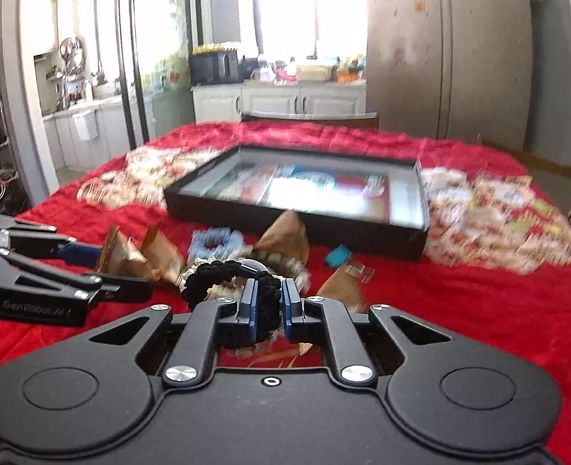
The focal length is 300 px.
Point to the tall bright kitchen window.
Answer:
(304, 13)

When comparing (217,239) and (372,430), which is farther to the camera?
(217,239)

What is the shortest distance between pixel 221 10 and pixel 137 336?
279.9cm

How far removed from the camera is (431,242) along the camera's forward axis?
0.314 metres

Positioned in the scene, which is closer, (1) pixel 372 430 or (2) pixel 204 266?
(1) pixel 372 430

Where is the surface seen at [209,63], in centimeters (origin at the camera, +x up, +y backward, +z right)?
(128.8, -198.5, -57.2)

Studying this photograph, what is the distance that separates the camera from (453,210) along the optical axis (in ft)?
1.211

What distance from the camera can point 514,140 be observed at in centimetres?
116.9

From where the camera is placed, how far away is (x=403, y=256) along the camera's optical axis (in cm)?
29.2

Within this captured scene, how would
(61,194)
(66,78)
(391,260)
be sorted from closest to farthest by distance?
(391,260) < (61,194) < (66,78)

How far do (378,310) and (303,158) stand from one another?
440 millimetres

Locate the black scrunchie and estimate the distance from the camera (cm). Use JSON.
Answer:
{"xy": [268, 310], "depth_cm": 12.9}

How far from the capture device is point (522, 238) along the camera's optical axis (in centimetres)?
30.7

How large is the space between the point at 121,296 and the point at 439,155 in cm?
61.9

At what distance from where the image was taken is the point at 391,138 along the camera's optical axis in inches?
26.00

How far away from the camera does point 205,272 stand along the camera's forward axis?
157mm

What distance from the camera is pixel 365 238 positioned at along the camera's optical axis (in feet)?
0.975

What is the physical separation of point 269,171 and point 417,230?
287 millimetres

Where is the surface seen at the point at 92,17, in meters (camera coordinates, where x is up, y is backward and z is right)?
(2.753, -2.493, -2.483)
